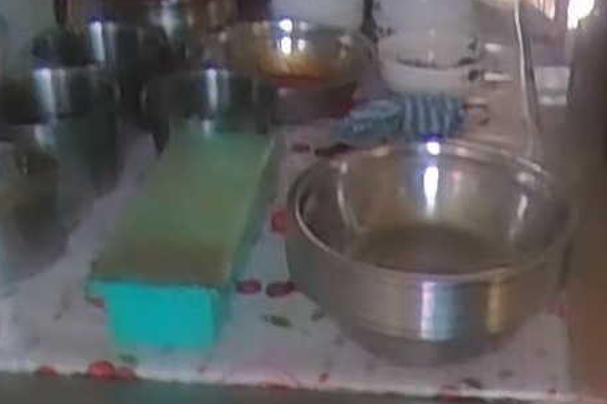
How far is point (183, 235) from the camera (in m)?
0.91
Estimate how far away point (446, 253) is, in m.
0.82
